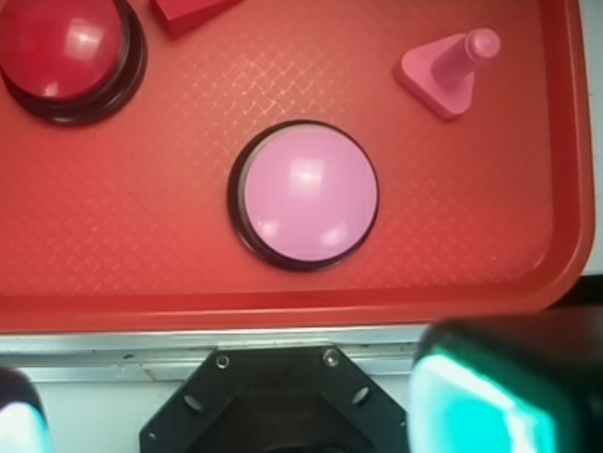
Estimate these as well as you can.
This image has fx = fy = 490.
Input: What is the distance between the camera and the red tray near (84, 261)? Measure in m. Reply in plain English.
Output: The red tray near (84, 261) is at a depth of 0.267 meters.
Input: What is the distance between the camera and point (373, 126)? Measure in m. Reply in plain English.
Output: Point (373, 126) is at a depth of 0.294 meters.
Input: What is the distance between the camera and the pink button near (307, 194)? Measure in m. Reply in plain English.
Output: The pink button near (307, 194) is at a depth of 0.253 meters.
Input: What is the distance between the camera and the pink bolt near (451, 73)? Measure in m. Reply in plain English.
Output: The pink bolt near (451, 73) is at a depth of 0.271 meters.
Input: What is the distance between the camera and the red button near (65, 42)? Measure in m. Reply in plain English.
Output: The red button near (65, 42) is at a depth of 0.232 meters.
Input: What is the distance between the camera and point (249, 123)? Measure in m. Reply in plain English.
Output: Point (249, 123) is at a depth of 0.283 meters.
